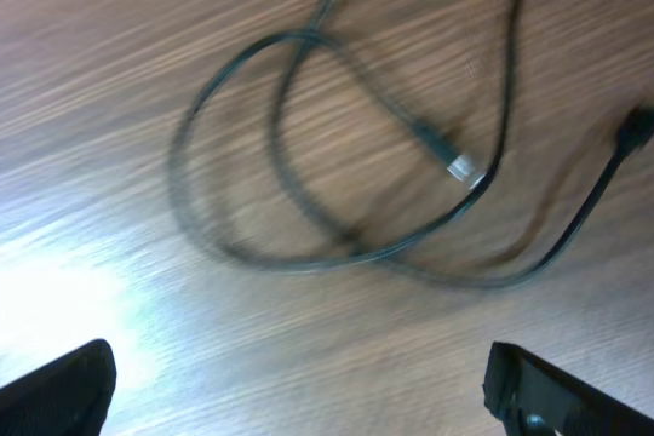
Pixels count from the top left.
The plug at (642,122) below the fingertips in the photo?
No.
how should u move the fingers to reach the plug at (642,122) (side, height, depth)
Estimate: 13.1 centimeters to the right, 4.1 centimeters up and 8.2 centimeters forward.
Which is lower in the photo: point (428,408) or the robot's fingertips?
Point (428,408) is lower in the photo.
